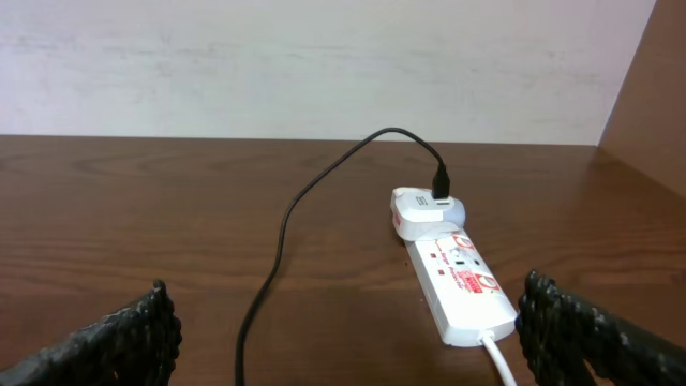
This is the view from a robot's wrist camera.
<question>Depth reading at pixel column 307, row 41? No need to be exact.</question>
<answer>roughly 54 cm</answer>
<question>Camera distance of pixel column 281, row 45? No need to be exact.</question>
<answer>roughly 53 cm</answer>
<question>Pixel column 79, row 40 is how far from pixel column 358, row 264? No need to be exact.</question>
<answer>roughly 52 cm</answer>
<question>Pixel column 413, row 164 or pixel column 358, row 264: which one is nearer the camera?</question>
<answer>pixel column 358, row 264</answer>
